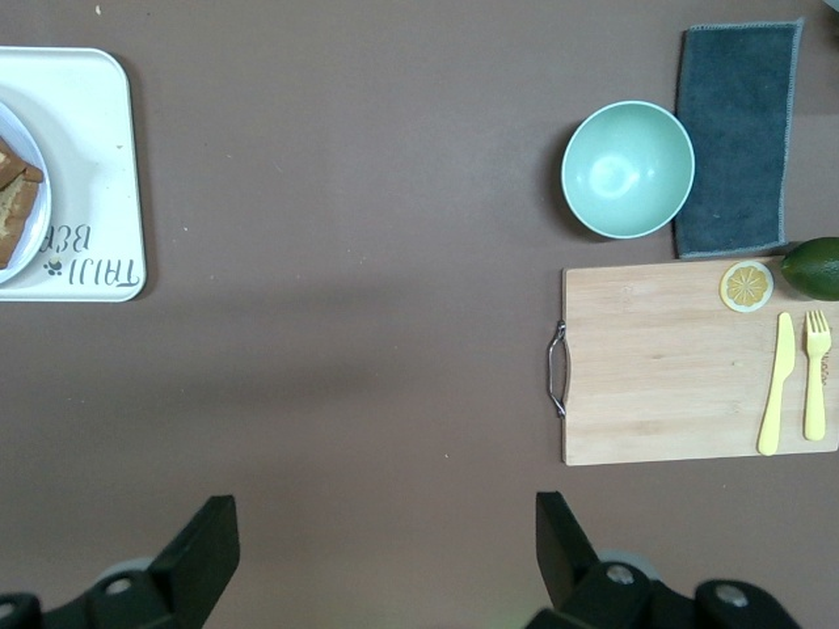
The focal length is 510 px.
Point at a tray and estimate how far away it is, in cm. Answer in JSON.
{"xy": [66, 92], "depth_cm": 53.5}
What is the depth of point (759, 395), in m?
0.585
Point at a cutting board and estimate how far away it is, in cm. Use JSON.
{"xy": [669, 367], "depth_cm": 57.9}
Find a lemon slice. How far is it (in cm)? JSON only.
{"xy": [747, 285], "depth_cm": 55.9}
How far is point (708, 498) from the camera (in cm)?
61.8
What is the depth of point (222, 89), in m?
0.535
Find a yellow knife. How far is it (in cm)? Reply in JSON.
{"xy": [784, 346], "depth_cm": 57.3}
